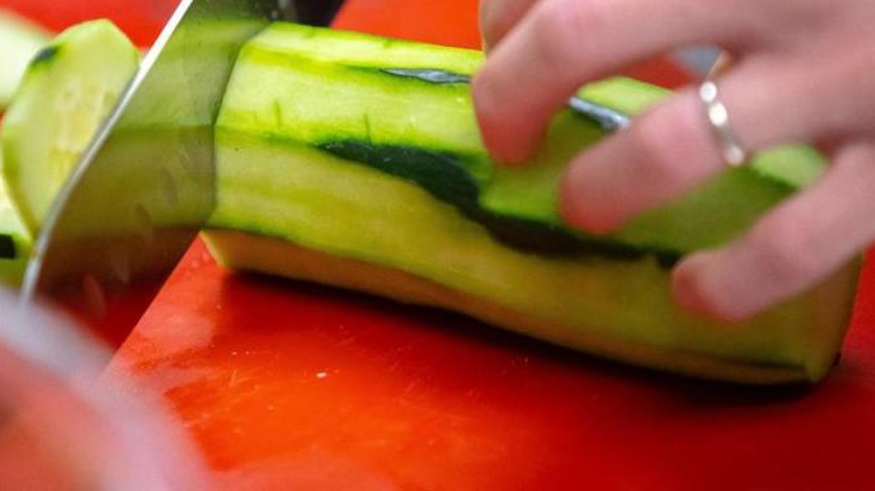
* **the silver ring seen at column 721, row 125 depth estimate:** 19.3in
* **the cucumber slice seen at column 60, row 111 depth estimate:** 21.1in
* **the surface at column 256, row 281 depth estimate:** 24.3in
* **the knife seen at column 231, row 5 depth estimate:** 23.3in
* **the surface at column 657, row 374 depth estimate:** 22.6in
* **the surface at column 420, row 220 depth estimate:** 22.7in
